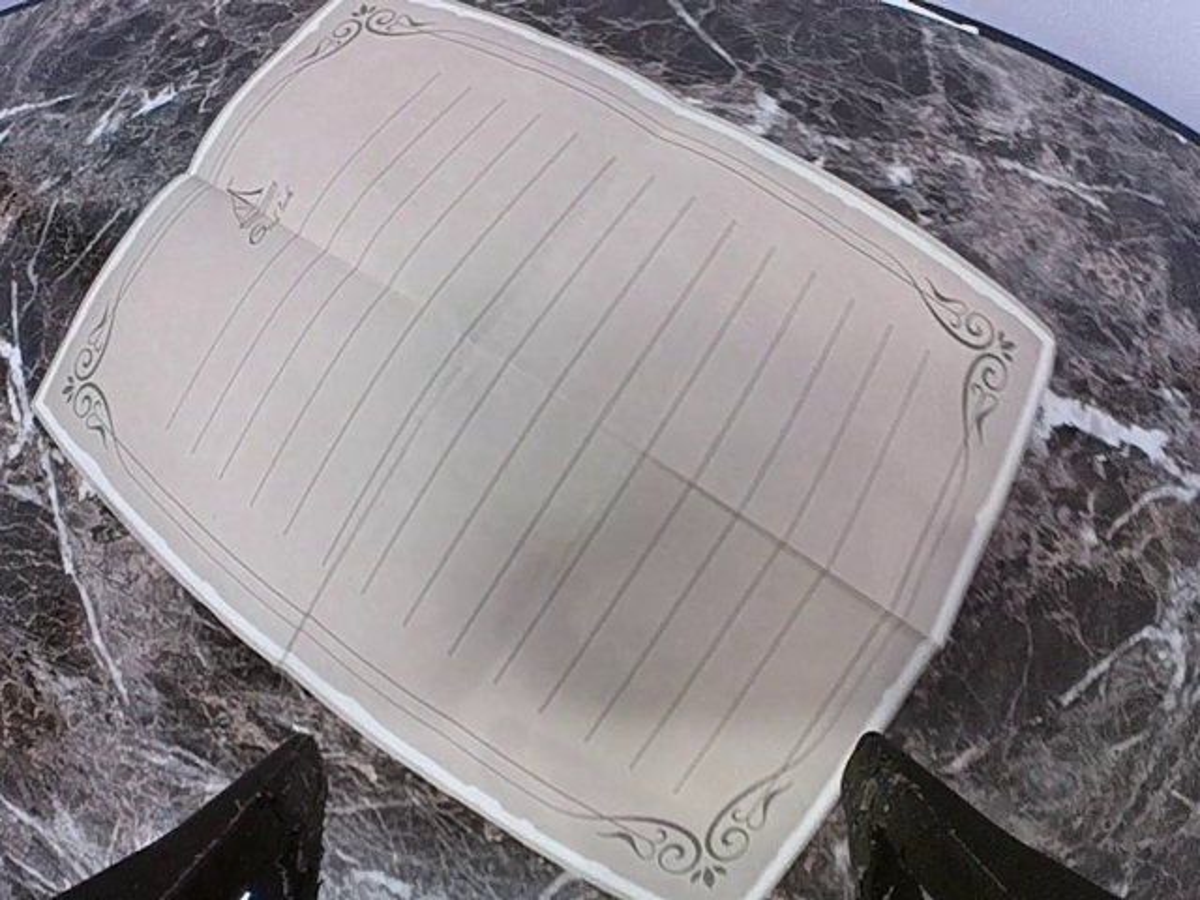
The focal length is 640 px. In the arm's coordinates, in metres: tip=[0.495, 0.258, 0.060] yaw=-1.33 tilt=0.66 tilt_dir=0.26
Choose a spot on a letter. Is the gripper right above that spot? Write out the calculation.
Letter: at (565, 415)
Where the gripper would land: (587, 725)
Error right in the image ≈ -0.004 m
Error up in the image ≈ 0.070 m
Image right, in the arm's axes = (cos(yaw), sin(yaw)) = (cos(-1.33), sin(-1.33)) = (0.238, -0.971)
Image up, in the arm's axes = (-sin(yaw), cos(yaw)) = (0.971, 0.238)
Move = error right * image right + error up * image up = -0.004 * (0.238, -0.971) + 0.070 * (0.971, 0.238) = (0.067, 0.021) m
New position = tip + move = (0.495, 0.258) + (0.067, 0.021) = (0.562, 0.279) m
Distance to move = sqrt(0.067^2 + 0.021^2) = 0.070 m
Lined up (within 0.02 m)? 0.070 >= 0.02, so no
